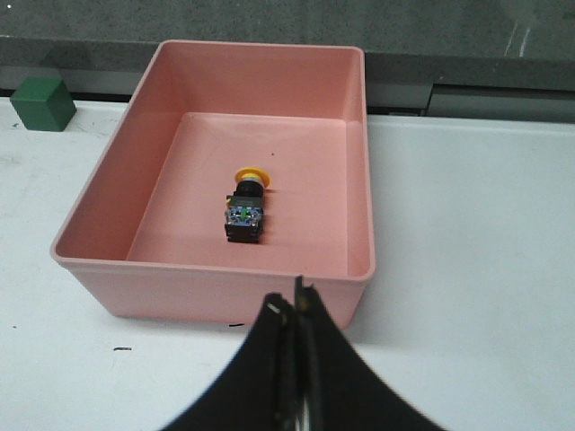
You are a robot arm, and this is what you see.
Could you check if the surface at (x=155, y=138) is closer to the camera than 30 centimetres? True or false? False.
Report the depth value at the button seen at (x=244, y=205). 44.3 centimetres.
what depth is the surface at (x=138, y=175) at 46.2 centimetres.
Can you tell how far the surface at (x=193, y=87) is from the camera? 56.1 centimetres.
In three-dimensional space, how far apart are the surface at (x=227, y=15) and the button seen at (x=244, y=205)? 28.7 centimetres.
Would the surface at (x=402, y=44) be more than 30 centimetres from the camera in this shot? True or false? True.
